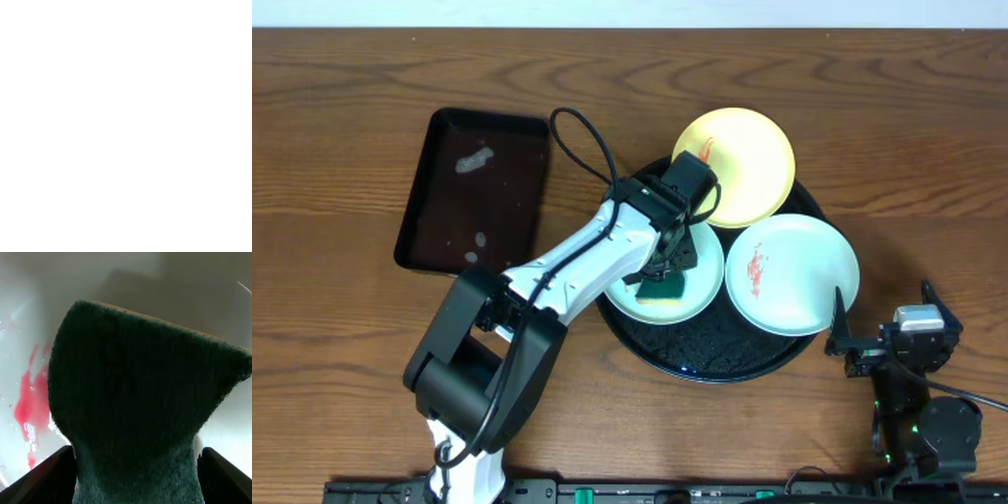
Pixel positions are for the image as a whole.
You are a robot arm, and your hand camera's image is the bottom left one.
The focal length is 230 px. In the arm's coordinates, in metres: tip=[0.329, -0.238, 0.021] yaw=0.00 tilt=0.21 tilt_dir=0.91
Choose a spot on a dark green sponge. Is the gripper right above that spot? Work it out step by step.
Dark green sponge: at (136, 393)
Where the gripper would land: (135, 458)
Error right in the image ≈ -0.001 m
Error up in the image ≈ 0.033 m
Image right, in the arm's axes = (cos(yaw), sin(yaw)) = (cos(0.00), sin(0.00)) = (1.000, 0.000)
Image up, in the arm's axes = (-sin(yaw), cos(yaw)) = (0.000, 1.000)
Move = error right × image right + error up × image up = -0.001 × (1.000, 0.000) + 0.033 × (0.000, 1.000) = (-0.001, 0.033) m
New position = tip + move = (0.329, -0.238) + (-0.001, 0.033) = (0.328, -0.205) m
Length of the move = √((-0.001)² + 0.033²) = 0.033 m
Lined up (within 0.02 m)? 0.033 ≥ 0.02, so no
